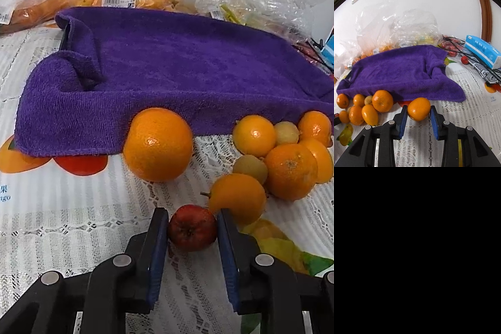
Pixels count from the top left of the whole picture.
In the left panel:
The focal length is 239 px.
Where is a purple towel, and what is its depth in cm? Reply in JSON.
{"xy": [181, 70], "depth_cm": 24.2}
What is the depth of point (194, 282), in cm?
11.2
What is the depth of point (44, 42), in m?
0.225
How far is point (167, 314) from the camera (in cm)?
9.6
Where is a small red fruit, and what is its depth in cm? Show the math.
Location: (192, 227)
Endpoints: (192, 204), (192, 251)
Size in the image = 251 - 204 = 47 px
True size ≈ 2.4 cm
Depth = focal length * true size / size in the image = 239 * 2.4 / 47 = 12.2 cm
